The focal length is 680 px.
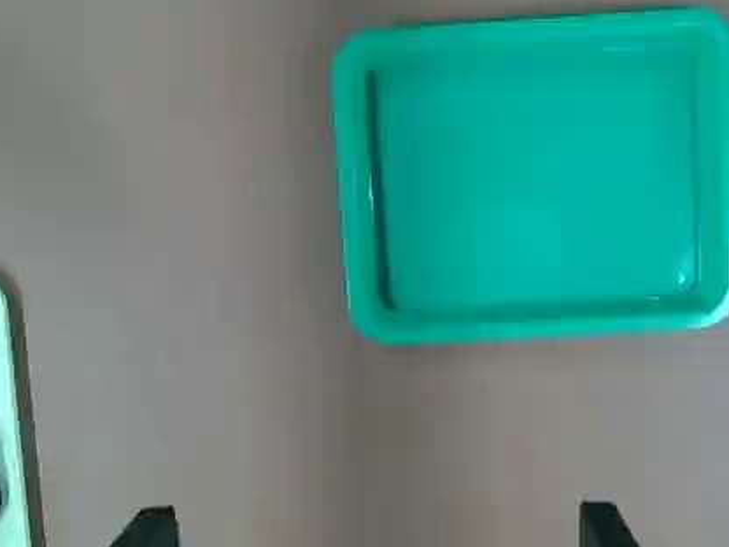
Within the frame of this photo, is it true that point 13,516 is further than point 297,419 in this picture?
Yes

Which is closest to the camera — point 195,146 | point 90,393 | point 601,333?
point 601,333

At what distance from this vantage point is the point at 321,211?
0.611 metres

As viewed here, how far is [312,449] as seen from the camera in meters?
0.638

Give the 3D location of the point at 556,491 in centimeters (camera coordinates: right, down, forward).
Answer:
(17.7, 20.1, 61.3)

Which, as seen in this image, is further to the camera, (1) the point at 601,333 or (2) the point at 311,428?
(2) the point at 311,428

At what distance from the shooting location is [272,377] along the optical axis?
635mm

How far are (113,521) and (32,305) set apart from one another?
8.65 inches

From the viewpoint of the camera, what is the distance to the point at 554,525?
617 mm

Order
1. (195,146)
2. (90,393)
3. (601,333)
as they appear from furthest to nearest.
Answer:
(90,393) > (195,146) > (601,333)

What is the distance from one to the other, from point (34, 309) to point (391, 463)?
0.363m

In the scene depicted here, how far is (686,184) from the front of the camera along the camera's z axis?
568 millimetres

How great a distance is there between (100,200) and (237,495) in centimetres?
30.1

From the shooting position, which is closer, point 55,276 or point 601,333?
point 601,333

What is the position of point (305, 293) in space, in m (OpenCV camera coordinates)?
(-0.052, 0.018, 0.622)

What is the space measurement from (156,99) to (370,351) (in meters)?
0.296

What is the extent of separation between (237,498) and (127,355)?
17.0 cm

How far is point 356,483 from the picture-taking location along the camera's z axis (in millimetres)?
637

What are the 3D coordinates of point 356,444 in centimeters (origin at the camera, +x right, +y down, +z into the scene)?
(-0.6, 15.8, 63.2)

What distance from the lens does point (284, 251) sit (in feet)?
2.035

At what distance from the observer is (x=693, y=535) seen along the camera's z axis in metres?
0.601

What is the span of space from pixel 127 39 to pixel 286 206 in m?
0.203

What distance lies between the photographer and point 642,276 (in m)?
0.582
